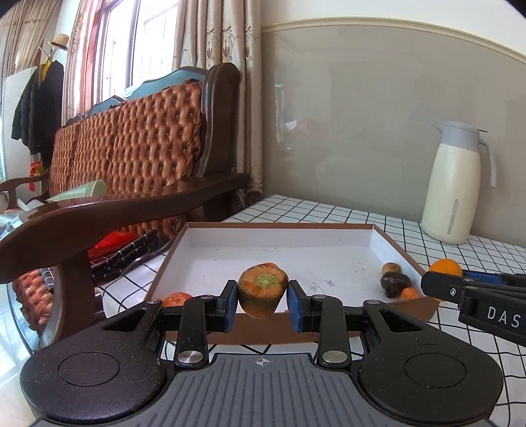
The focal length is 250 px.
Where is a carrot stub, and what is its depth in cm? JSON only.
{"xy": [263, 290], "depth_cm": 13.3}
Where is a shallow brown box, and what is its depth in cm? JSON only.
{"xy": [350, 257], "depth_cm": 38.7}
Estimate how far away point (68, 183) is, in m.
1.04
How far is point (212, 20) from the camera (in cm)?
57.1
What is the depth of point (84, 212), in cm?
29.0
